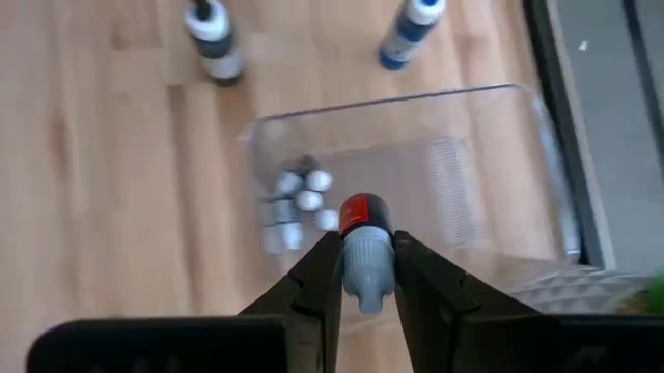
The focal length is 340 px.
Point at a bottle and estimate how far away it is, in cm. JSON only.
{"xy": [405, 30], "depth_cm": 29.8}
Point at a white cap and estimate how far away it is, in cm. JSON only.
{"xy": [209, 30], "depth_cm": 24.5}
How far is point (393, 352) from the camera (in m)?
0.330
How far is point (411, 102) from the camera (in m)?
0.363
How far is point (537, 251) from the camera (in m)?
0.366
